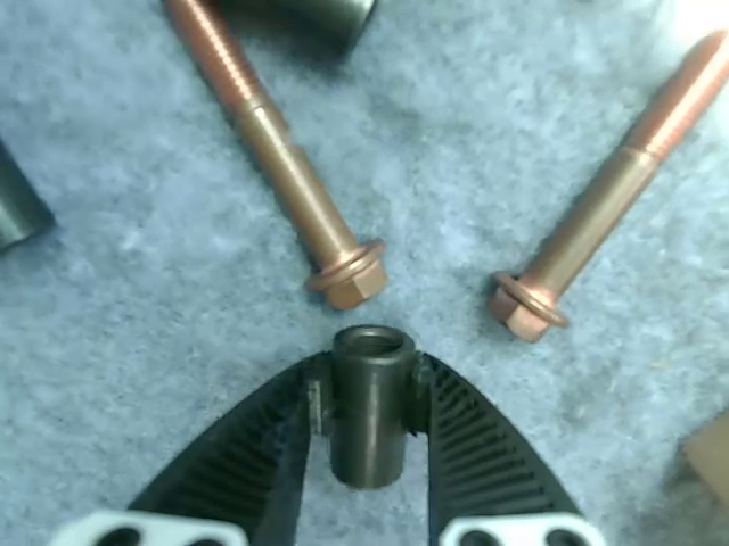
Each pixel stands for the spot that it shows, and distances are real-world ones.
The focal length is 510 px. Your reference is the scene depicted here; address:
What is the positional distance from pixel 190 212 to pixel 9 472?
95 mm

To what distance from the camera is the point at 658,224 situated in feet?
0.387

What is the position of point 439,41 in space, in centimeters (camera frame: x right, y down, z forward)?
(1.3, -4.7, 10.5)

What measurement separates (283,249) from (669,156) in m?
0.086

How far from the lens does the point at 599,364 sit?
130 mm

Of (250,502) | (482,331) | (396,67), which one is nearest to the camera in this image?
(250,502)

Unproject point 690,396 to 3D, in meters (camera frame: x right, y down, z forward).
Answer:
(0.081, 0.032, 0.133)

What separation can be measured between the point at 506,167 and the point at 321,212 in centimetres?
4.2

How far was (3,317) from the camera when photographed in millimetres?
126

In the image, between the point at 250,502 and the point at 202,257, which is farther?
the point at 202,257

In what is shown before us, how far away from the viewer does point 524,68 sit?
10.7 cm

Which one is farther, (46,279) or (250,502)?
(46,279)

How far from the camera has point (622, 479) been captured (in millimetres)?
142

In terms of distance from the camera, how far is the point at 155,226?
0.118m

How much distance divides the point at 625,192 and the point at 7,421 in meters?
0.163

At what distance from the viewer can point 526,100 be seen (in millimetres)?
109

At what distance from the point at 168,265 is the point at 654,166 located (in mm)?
109

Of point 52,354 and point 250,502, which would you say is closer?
point 250,502

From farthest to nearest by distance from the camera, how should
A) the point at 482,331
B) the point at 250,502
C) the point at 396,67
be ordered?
the point at 482,331 → the point at 396,67 → the point at 250,502

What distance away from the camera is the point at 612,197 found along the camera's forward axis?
4.25 inches

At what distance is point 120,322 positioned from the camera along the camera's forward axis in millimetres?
126

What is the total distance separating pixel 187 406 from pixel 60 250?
0.049 metres

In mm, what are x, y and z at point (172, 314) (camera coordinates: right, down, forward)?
(-50, 10, 126)
